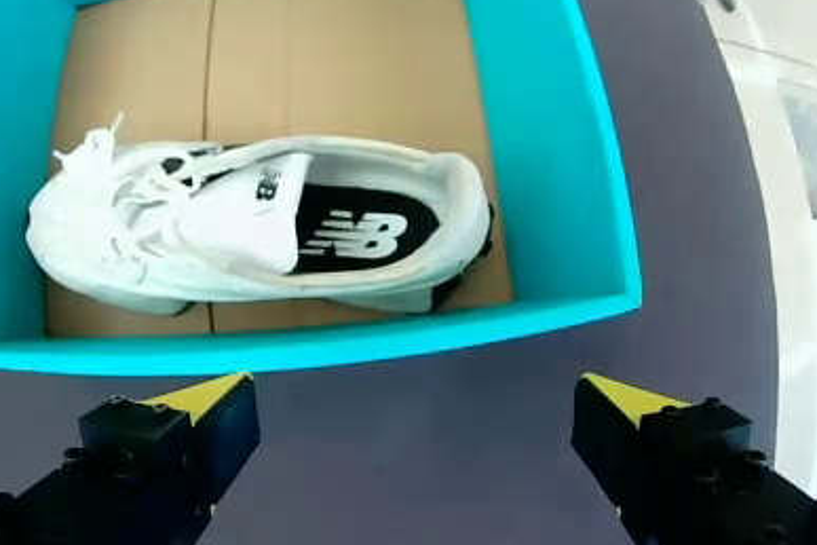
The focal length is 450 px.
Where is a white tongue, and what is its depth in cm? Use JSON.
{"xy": [241, 218], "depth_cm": 18.6}
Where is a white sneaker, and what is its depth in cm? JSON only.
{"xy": [362, 222], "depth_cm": 25.5}
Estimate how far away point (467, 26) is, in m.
0.34
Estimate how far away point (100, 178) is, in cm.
19.6
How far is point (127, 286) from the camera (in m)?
0.20
